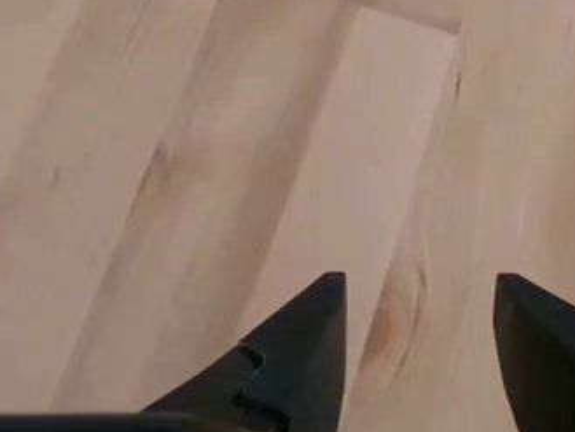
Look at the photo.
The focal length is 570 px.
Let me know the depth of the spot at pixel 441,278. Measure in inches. 7.7
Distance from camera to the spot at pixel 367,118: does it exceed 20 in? No.
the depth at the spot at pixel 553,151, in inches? 7.9
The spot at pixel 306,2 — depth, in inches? 8.6
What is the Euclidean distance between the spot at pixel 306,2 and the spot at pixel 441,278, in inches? 4.6
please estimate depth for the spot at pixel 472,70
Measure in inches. 8.2
